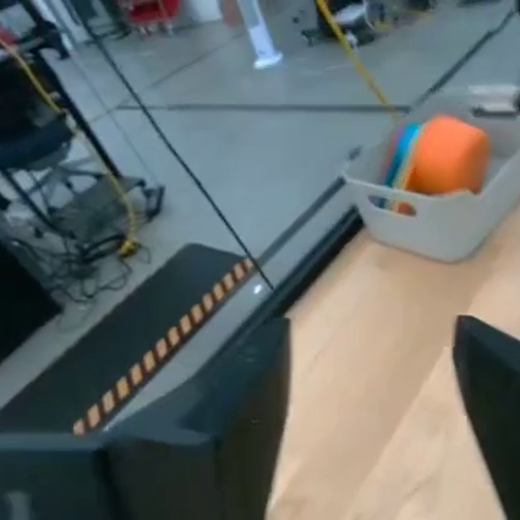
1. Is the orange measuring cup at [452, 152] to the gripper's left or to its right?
Right!
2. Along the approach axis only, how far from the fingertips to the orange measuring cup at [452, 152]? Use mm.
349 mm from the fingertips.
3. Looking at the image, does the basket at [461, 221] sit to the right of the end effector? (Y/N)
Y
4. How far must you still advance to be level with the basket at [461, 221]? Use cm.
The basket at [461, 221] is 30.7 cm ahead.
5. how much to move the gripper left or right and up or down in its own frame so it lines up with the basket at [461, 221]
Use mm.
It's 104 mm to the right and 50 mm down in the gripper's frame.
